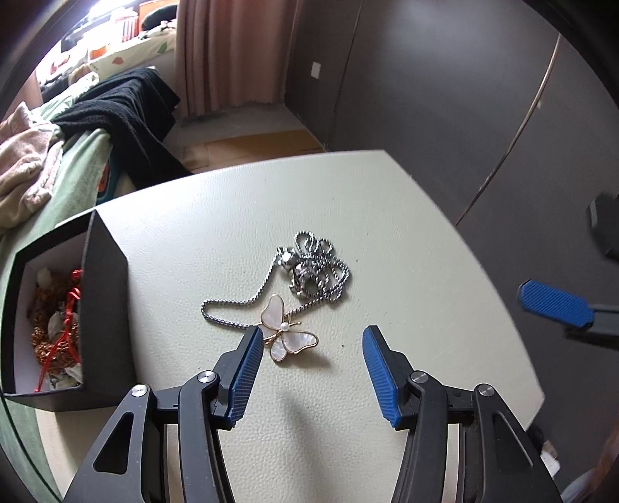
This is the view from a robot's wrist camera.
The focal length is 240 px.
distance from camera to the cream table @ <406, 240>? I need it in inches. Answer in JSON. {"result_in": 8.0}
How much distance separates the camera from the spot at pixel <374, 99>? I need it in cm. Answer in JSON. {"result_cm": 66.3}
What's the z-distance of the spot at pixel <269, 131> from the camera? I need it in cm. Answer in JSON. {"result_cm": 112.6}
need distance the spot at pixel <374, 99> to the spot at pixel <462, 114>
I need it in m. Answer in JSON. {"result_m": 0.367}
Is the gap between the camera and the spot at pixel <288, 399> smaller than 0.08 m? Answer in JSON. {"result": false}
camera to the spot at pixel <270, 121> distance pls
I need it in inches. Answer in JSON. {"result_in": 47.0}
